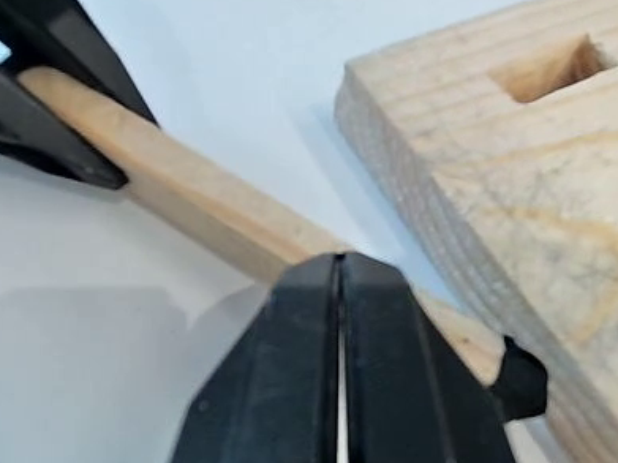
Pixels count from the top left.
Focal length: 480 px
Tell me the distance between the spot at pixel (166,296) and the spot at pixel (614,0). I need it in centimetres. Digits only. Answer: 15.4
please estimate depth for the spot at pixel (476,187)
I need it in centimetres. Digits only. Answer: 11.0
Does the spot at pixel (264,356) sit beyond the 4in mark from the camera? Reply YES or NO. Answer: NO
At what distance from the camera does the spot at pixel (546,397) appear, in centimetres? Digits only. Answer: 9.4
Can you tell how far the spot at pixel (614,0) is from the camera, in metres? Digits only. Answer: 0.143
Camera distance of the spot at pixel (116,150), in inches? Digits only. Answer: 4.7
